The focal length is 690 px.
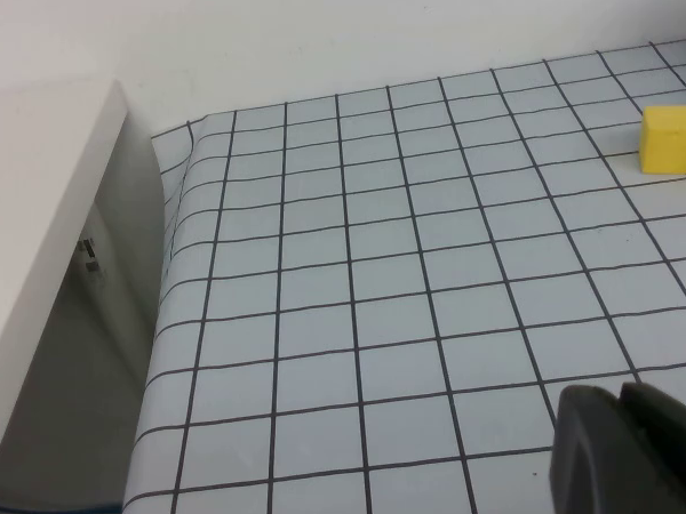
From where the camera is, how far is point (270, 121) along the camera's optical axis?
0.633 meters

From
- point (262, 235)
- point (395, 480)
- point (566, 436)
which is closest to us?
point (566, 436)

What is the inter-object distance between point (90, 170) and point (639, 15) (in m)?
0.495

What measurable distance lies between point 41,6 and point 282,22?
0.197 metres

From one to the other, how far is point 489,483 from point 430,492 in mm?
28

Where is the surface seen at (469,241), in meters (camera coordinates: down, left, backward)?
(-0.010, -0.086, -0.471)

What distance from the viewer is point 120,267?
0.678m

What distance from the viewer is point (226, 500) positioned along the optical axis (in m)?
0.342

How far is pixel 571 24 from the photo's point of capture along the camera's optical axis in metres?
0.632

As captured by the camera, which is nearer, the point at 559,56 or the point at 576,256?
the point at 576,256

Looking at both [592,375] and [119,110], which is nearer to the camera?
[592,375]

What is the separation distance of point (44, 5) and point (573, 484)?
23.61 inches

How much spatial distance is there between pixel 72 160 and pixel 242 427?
27.1cm

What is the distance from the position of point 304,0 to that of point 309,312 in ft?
0.979

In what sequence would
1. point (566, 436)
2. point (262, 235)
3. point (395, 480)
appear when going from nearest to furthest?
point (566, 436) → point (395, 480) → point (262, 235)

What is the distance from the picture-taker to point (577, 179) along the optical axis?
51.0 centimetres

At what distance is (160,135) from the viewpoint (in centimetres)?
65.1

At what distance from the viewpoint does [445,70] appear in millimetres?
648

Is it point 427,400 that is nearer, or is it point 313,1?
point 427,400

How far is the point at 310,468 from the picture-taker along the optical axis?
1.145ft

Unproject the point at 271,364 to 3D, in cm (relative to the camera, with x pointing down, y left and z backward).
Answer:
(6.3, 4.2, -40.6)

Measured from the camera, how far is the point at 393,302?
1.424 ft

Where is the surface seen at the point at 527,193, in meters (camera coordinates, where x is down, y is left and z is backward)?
(-0.046, -0.134, -0.505)
